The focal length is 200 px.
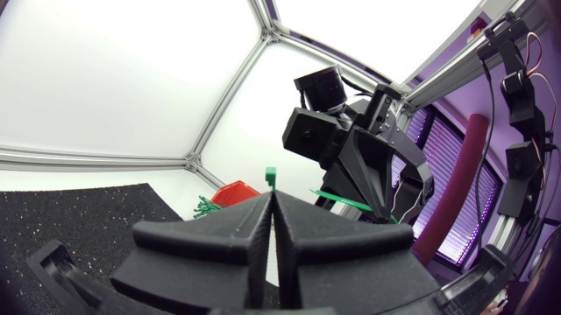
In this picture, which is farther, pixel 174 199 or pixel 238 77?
pixel 238 77

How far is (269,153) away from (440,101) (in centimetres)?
242.5

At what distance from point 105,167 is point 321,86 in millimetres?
591

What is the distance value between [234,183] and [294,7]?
0.689 m

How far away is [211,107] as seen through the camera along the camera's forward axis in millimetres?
866

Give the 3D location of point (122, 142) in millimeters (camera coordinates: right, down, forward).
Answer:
(-472, -2, 496)

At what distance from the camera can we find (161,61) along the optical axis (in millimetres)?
488

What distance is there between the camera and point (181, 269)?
0.107ft

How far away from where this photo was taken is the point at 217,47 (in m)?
0.667

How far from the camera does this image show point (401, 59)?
1.775ft

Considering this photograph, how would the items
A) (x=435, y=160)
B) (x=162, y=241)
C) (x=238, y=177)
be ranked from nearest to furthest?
1. (x=162, y=241)
2. (x=238, y=177)
3. (x=435, y=160)

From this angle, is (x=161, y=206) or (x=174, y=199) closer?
(x=161, y=206)

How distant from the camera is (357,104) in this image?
9.76 inches

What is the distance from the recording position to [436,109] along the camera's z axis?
6.521 ft

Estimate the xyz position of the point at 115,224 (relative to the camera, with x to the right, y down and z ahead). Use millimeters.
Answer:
(-327, 170, 291)

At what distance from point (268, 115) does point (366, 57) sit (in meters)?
0.486

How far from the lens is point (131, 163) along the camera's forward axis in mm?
523
